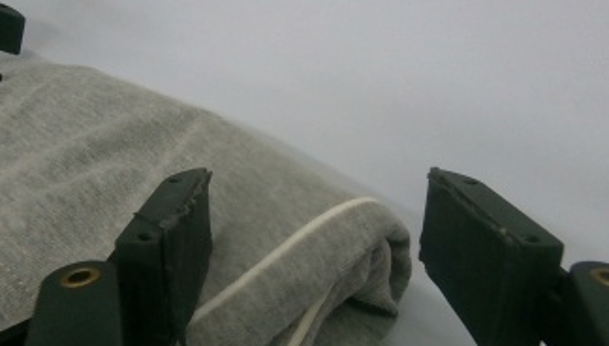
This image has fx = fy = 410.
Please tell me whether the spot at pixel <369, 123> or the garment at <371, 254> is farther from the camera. The spot at pixel <369, 123>.
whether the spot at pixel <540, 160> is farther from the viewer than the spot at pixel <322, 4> No.
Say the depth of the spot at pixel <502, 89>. 18.0 cm.
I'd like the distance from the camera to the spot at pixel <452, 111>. 17.6 cm.
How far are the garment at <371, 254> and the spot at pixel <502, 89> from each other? 11.9 cm.
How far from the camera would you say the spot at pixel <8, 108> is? 15.7 cm.
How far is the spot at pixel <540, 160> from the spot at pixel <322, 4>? 13.3 cm.
